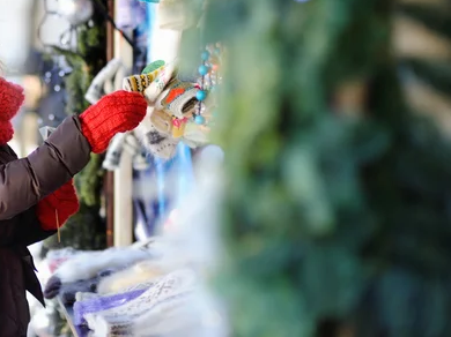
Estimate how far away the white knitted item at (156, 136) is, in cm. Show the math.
Endpoints: (144, 118), (173, 156)
True span ≈ 15.7 cm
Span in pixels = √((173 - 144)² + (156 - 118)²) = 48 px
Focal length ≈ 1730 px
Depth = focal length × true span / span in pixels = 1730 × 15.7 / 48 = 565.9 cm
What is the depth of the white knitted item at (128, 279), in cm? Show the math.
Endpoints: (96, 291), (167, 270)
True span ≈ 24.9 cm
Span in pixels = √((167 - 96)² + (291 - 270)²) = 74 px
Depth = focal length × true span / span in pixels = 1730 × 24.9 / 74 = 582.1 cm
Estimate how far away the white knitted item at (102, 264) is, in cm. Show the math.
Endpoints: (53, 274), (153, 256)
True span ≈ 37.7 cm
Span in pixels = √((153 - 53)² + (274 - 256)²) = 102 px
Depth = focal length × true span / span in pixels = 1730 × 37.7 / 102 = 639.4 cm
